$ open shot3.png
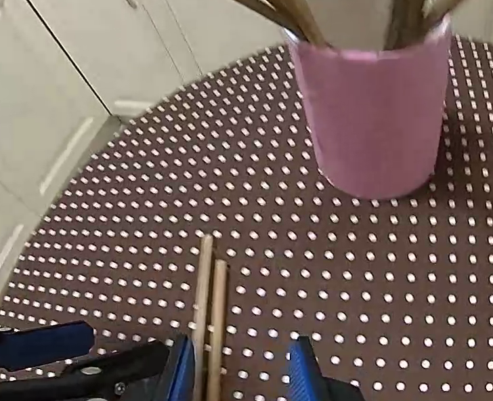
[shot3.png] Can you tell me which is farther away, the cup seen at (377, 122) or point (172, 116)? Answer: Point (172, 116).
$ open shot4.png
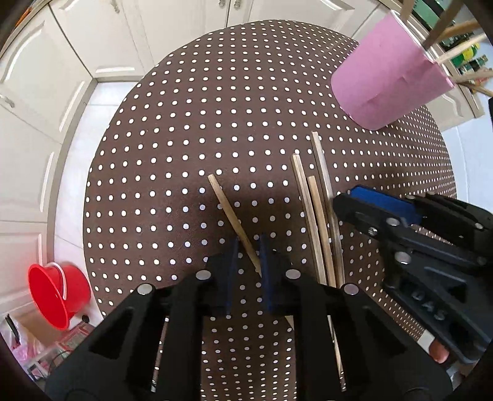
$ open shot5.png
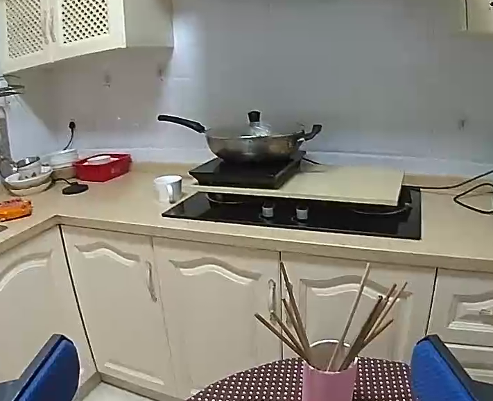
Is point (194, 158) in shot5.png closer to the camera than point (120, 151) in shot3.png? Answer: No.
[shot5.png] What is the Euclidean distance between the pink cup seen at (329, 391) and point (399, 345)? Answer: 566 mm.
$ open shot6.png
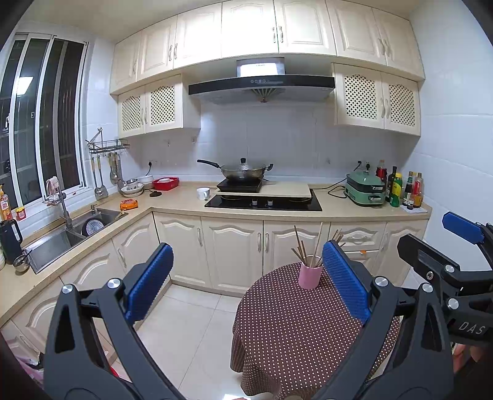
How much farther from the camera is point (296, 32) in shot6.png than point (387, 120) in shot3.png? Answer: 667 mm.
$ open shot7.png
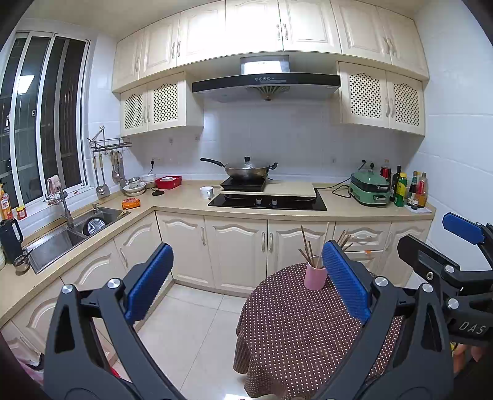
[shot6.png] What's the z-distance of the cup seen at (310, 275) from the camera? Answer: 582 mm.
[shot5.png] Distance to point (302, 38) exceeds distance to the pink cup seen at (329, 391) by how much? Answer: 888 mm.
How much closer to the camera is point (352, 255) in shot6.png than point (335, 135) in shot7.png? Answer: 322 mm.
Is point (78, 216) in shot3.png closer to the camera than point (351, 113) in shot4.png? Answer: No.
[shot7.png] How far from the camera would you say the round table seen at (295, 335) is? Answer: 412 mm.
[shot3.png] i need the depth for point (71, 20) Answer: 989 mm.
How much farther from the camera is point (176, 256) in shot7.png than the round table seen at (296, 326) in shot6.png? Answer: 876 mm.
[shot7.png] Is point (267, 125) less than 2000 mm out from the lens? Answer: Yes.
